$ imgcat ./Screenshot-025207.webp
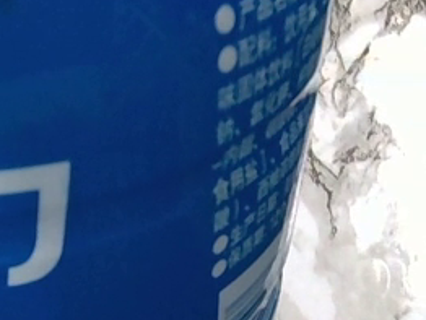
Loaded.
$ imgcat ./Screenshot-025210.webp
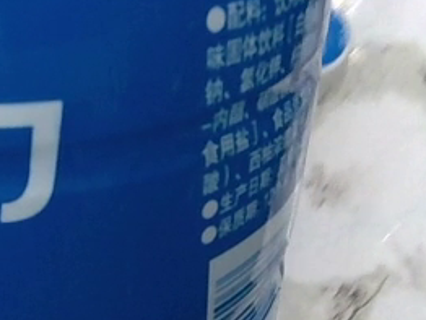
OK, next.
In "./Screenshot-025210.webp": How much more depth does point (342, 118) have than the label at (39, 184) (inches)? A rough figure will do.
8 inches
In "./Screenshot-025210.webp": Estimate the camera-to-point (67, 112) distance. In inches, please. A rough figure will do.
2 inches
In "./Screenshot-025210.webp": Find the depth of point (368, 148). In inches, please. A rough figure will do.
10 inches
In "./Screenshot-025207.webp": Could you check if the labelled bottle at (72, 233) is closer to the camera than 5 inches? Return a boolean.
true
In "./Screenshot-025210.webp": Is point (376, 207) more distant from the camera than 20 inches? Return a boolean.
false
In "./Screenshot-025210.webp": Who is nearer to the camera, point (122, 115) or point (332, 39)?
point (122, 115)
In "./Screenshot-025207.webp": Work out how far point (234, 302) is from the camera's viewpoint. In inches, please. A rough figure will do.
3 inches
